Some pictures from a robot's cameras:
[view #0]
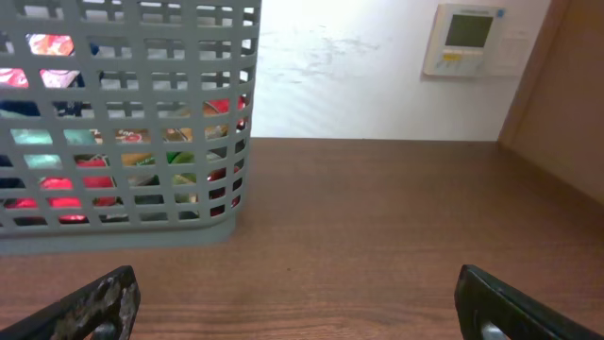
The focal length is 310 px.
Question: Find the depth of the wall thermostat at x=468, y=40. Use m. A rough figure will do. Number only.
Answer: 0.56

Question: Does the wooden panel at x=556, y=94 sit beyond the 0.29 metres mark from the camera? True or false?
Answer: True

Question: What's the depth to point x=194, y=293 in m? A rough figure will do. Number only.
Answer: 0.29

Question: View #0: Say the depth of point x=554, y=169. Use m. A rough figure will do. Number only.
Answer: 0.57

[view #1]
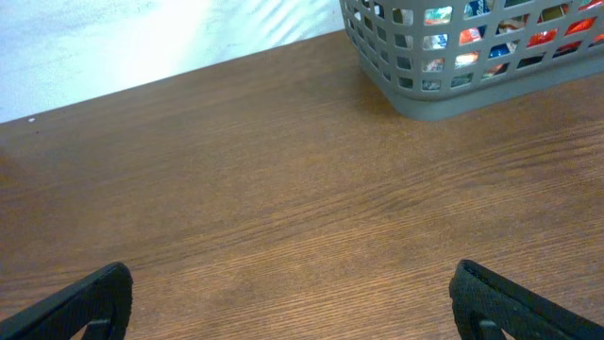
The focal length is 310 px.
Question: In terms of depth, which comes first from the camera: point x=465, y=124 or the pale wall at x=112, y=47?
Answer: point x=465, y=124

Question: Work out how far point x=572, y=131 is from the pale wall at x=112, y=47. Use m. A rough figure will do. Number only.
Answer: 0.66

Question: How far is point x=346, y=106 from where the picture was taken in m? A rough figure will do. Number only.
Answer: 0.39

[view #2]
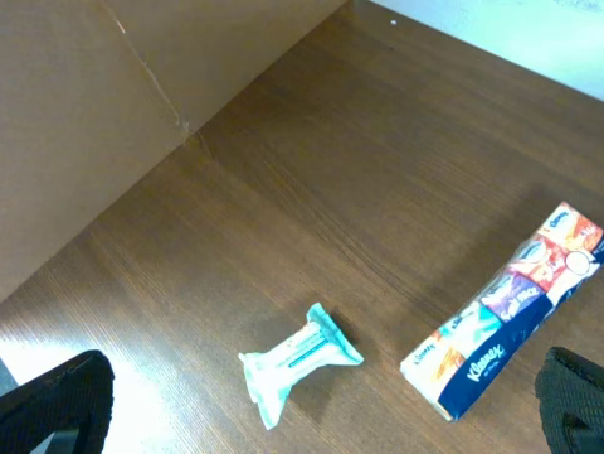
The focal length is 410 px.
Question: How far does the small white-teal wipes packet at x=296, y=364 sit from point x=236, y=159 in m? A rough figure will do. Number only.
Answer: 0.33

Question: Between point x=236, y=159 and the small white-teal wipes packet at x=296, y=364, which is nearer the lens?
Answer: small white-teal wipes packet at x=296, y=364

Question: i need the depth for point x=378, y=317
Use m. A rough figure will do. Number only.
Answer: 0.48

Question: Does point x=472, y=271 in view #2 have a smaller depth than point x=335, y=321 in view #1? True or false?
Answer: False

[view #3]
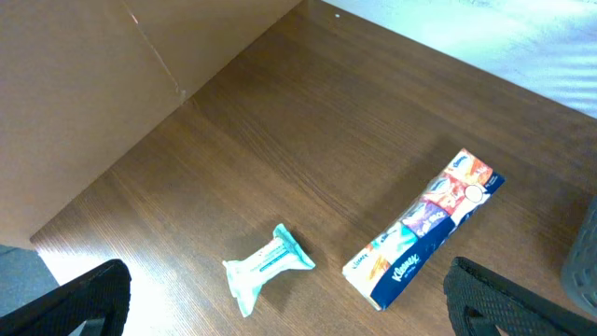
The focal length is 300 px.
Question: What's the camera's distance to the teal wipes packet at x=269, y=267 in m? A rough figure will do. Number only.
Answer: 0.43

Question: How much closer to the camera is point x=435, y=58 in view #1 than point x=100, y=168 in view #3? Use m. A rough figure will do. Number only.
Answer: 0.31

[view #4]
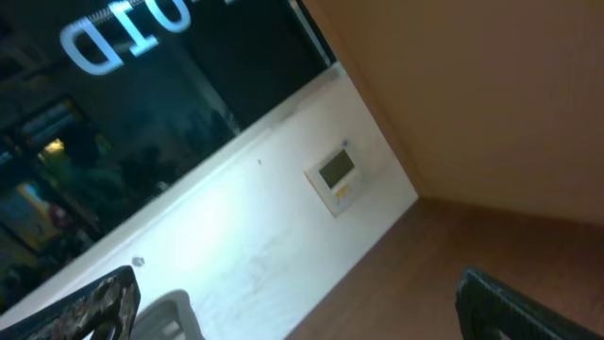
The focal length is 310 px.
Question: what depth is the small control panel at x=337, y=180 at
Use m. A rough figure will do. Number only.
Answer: 0.67

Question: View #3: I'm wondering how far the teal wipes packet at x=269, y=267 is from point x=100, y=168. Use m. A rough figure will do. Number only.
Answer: 0.40

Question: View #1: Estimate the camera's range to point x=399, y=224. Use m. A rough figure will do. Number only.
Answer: 0.26

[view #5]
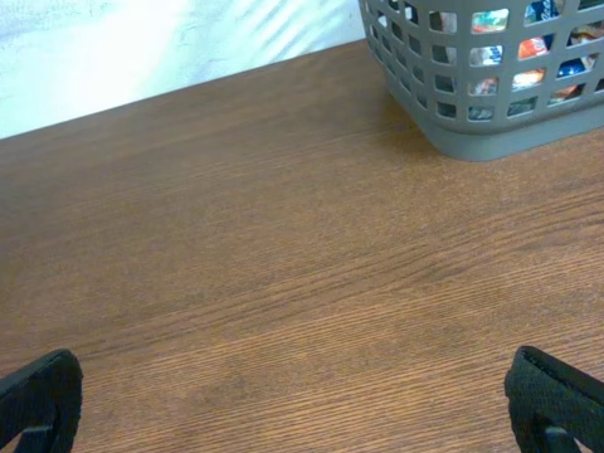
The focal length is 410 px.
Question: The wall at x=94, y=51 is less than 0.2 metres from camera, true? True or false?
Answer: False

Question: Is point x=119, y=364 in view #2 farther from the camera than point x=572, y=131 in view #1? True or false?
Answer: True

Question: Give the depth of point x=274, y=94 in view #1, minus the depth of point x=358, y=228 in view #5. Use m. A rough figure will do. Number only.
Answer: 0.14

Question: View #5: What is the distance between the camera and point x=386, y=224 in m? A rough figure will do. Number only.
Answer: 0.31

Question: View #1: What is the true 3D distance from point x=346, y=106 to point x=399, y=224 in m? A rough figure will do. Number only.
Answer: 0.19

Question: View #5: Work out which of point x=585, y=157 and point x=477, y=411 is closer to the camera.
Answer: point x=477, y=411

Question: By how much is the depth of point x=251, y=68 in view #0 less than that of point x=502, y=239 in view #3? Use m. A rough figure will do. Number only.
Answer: 0.19

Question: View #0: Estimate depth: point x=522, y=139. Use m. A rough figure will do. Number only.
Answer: 0.64

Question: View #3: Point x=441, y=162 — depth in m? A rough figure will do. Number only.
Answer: 0.52

